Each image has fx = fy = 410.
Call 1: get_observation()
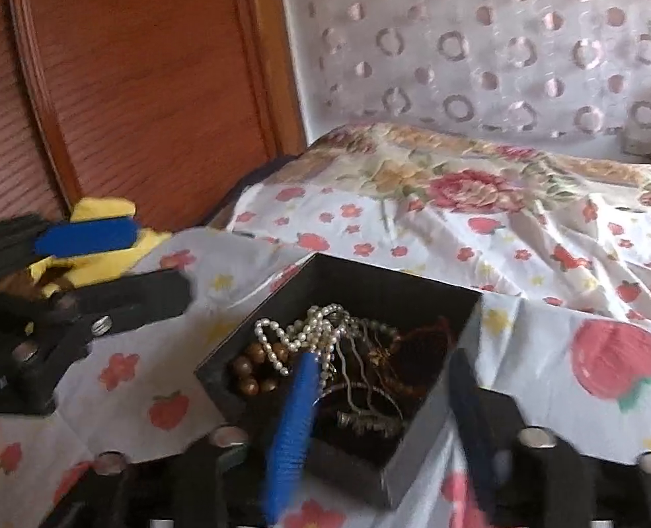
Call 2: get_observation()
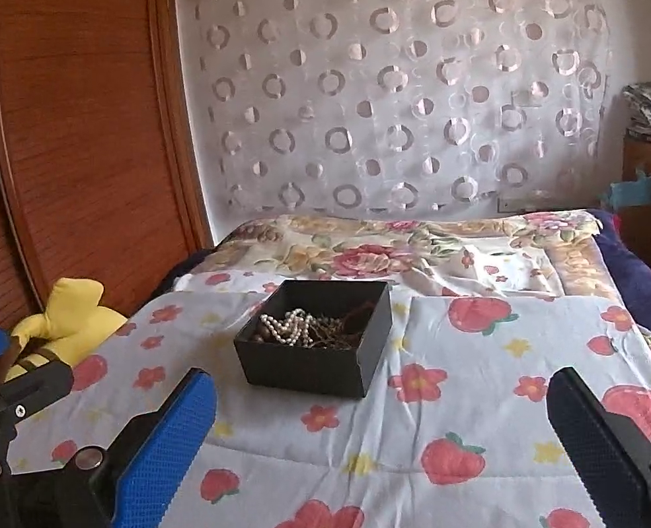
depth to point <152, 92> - 124.6 centimetres
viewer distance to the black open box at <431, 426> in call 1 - 19.6 centimetres
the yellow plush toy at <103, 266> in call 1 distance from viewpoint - 66.3 centimetres
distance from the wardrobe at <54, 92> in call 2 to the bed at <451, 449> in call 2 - 116.0 centimetres
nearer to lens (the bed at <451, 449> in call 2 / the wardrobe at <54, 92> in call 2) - the bed
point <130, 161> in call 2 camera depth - 118.0 centimetres
